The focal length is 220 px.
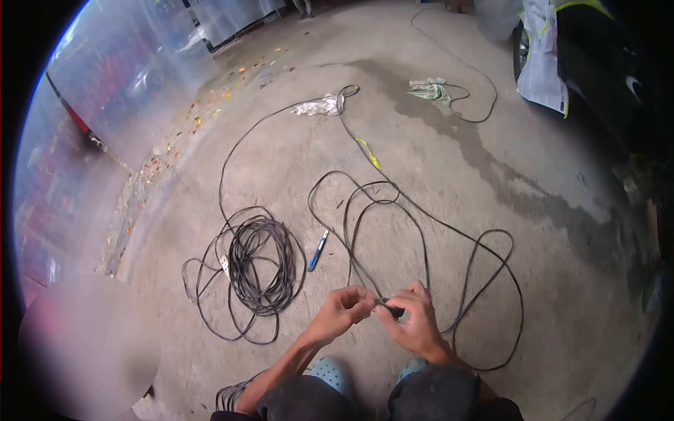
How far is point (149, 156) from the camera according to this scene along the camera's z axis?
183.6 centimetres

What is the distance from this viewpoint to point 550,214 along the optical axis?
58.8cm

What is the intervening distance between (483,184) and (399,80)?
78.7 centimetres

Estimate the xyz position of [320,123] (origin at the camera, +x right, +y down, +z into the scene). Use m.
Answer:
(-0.112, -0.457, 1.019)

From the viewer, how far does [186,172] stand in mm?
1226

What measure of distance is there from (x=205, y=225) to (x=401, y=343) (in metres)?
0.993

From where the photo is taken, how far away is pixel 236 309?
0.681 m

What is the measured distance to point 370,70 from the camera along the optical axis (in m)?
1.154

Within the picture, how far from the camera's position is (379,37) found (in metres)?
1.352

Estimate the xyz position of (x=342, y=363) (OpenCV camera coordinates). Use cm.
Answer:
(-0.2, 43.7, 52.9)

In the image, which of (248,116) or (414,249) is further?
(248,116)

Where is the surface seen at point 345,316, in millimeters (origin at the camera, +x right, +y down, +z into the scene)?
(4, 162, 321)

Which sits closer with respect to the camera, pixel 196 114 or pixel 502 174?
pixel 502 174

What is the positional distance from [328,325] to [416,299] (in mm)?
149

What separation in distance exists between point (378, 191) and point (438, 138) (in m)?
0.395

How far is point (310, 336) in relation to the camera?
308mm

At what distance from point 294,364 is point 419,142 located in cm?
90.3

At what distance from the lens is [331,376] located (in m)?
0.498

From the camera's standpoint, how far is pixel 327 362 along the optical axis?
1.721 ft

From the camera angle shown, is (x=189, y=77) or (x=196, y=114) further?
(x=196, y=114)

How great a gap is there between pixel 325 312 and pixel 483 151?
905 mm

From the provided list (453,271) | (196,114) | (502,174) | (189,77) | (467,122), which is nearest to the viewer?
(453,271)

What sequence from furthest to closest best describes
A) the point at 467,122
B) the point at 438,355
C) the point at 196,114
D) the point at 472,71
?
the point at 196,114 > the point at 472,71 > the point at 467,122 > the point at 438,355
